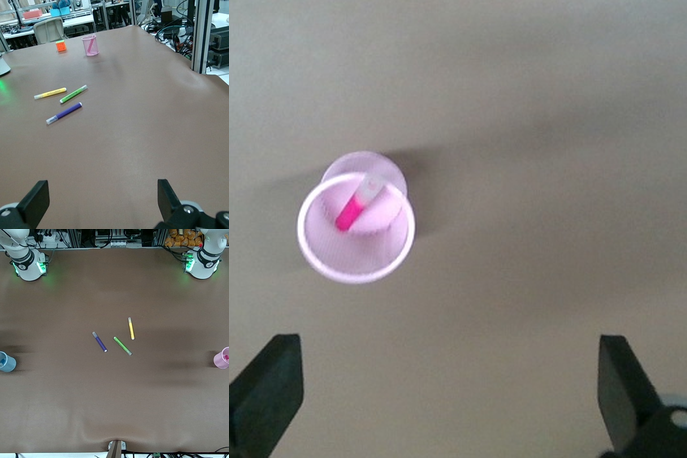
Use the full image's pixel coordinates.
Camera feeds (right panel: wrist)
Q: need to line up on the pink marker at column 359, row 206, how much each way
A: Left by 0.090 meters, up by 0.015 meters
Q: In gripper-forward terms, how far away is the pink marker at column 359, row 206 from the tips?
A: Roughly 0.245 meters
